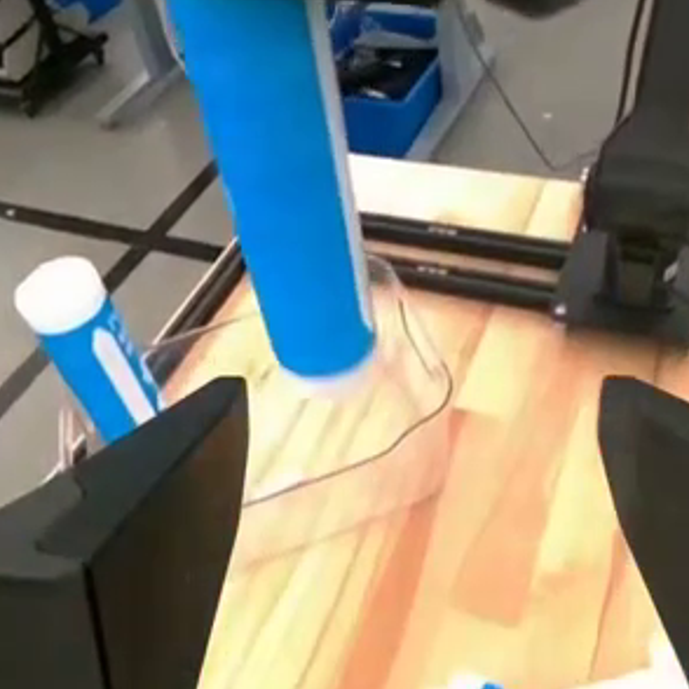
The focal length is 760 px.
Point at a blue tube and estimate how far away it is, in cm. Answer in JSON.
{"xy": [251, 38], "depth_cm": 22.9}
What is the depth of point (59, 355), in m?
0.443
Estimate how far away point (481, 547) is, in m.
0.515
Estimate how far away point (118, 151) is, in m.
2.611
